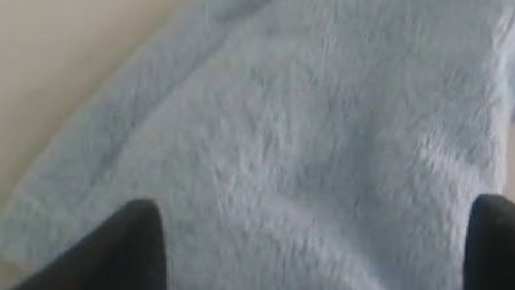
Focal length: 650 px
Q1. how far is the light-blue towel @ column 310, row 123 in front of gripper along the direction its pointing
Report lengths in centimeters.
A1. 8.8

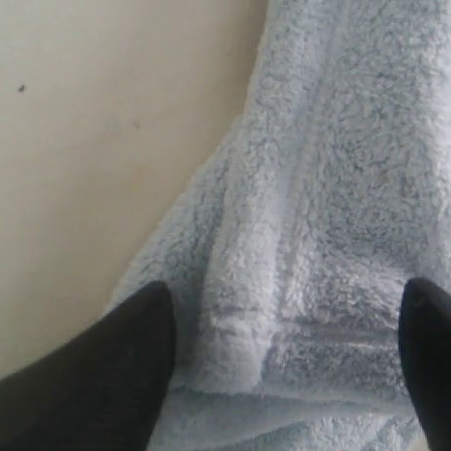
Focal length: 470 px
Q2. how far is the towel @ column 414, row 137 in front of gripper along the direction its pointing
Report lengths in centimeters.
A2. 3.0

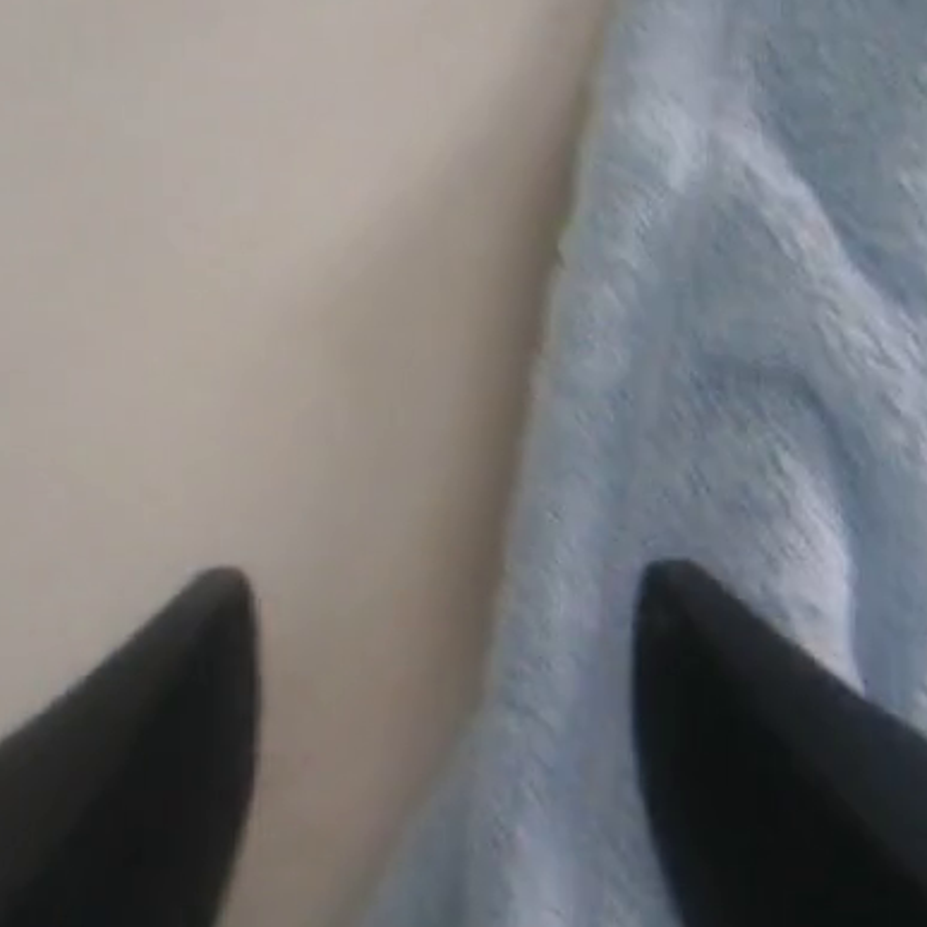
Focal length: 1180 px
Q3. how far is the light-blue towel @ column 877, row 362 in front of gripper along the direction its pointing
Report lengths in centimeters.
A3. 9.2

